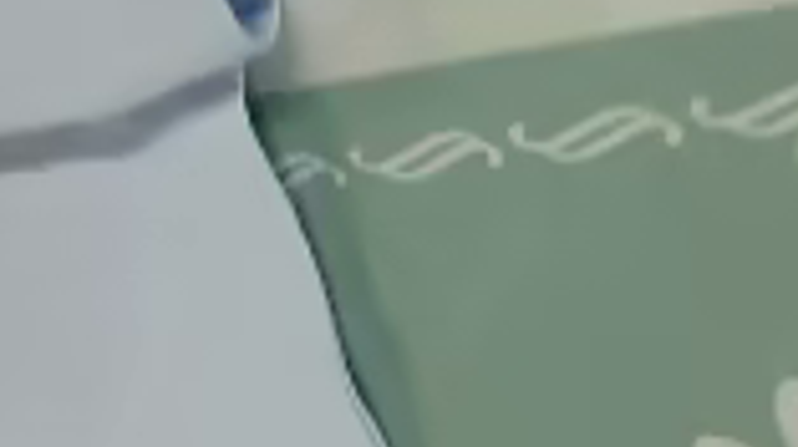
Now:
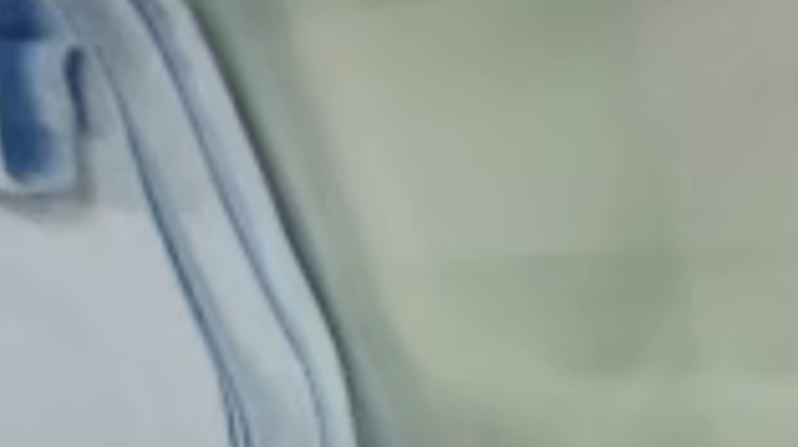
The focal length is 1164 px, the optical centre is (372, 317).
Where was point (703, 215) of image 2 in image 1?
out of view
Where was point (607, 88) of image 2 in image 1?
out of view
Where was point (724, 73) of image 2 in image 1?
out of view
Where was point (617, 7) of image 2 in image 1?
out of view
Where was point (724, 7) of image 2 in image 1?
out of view
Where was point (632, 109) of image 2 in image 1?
out of view
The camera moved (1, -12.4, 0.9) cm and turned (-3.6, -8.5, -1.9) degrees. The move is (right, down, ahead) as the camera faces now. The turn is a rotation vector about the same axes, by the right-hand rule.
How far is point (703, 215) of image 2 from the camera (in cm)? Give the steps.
Same point in image 1: out of view, so can't triangulate
Depth by eye ≈ 18.0 cm
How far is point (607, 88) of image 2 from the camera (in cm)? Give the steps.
Same point in image 1: out of view, so can't triangulate
Depth by eye ≈ 17.7 cm
